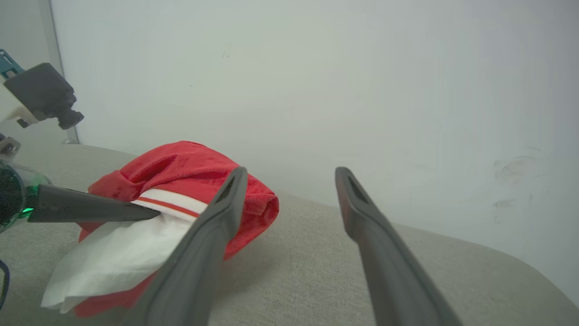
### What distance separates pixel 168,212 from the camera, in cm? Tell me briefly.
Pixel 168,212 has a depth from the camera of 18.7 centimetres.

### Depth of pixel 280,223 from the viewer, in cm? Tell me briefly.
The range from the camera to pixel 280,223 is 34.6 centimetres.

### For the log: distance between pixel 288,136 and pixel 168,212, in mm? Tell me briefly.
The straight-line distance between pixel 288,136 and pixel 168,212 is 441 millimetres.

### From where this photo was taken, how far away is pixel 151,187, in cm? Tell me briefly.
From the viewpoint of this photo, pixel 151,187 is 20.3 centimetres away.

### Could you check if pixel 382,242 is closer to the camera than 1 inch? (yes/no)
no

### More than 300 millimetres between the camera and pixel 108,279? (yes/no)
no

